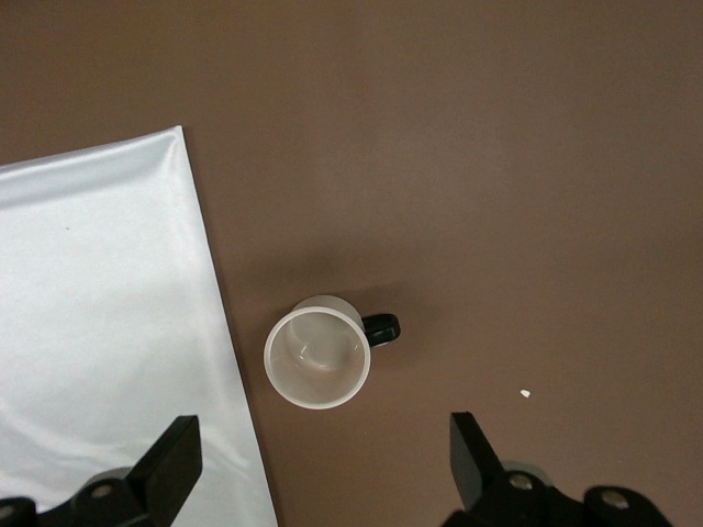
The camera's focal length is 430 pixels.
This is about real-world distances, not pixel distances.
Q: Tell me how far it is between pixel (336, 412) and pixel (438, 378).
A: 12 centimetres
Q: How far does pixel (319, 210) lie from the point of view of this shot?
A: 45 centimetres
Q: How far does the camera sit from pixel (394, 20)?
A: 43 centimetres
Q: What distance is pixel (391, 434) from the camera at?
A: 48 centimetres
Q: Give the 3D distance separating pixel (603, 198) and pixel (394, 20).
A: 28 centimetres
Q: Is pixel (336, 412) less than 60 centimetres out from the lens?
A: yes
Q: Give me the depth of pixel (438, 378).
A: 47 centimetres
